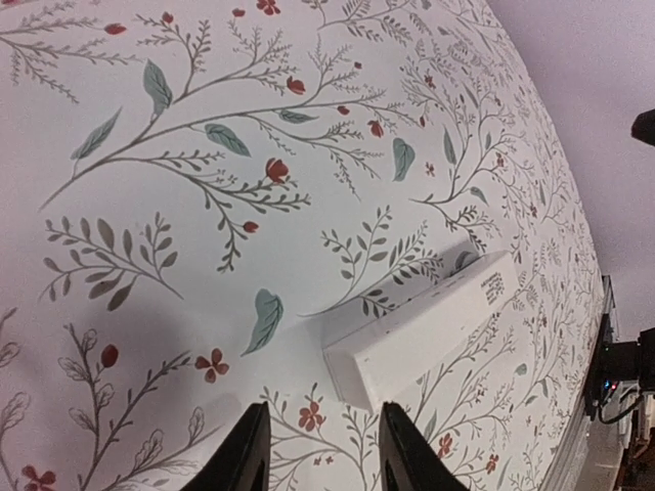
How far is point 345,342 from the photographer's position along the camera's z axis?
0.15 m

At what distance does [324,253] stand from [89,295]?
10.2 cm

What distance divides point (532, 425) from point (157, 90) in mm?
375

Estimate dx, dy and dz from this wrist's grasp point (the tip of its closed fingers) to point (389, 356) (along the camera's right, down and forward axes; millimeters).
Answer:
(26, -5, 44)

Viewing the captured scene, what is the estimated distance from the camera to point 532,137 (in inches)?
15.00

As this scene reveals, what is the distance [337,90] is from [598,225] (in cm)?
60.9

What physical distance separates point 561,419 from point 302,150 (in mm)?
396

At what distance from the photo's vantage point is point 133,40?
4.91 inches

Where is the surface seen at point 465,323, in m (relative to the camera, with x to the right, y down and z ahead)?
(0.074, 0.044, 0.171)

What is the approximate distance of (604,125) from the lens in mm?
441

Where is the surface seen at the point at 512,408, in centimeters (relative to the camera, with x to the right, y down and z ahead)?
(15.3, 13.7, 23.3)

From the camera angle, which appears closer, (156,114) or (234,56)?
(156,114)

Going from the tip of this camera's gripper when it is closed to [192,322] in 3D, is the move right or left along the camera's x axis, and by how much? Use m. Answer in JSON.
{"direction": "left", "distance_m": 0.049}

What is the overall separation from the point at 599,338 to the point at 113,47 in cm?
65.6

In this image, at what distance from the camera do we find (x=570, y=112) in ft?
1.55

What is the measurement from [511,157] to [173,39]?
1.044 feet

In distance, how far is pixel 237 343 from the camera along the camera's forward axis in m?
0.13

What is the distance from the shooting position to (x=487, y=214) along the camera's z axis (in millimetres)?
257

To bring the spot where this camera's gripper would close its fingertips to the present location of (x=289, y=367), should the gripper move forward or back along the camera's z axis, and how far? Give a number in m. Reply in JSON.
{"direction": "forward", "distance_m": 0.046}

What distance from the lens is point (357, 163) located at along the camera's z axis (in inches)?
7.27

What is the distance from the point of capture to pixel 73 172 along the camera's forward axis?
0.341ft

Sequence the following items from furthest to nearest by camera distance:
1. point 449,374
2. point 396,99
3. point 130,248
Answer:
point 396,99 → point 449,374 → point 130,248

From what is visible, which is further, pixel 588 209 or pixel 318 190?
pixel 588 209

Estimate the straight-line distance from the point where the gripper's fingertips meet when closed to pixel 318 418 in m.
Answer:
0.05

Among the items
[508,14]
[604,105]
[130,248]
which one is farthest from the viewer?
[508,14]

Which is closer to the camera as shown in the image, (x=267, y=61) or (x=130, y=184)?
(x=130, y=184)

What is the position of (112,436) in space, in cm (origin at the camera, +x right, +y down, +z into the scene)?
(-7.4, 6.8, 9.3)
